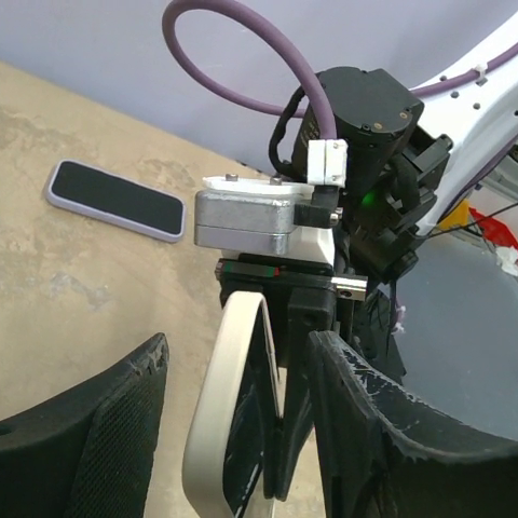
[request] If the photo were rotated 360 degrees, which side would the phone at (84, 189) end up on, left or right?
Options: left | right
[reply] left
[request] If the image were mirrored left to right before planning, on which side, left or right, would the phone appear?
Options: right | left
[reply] right
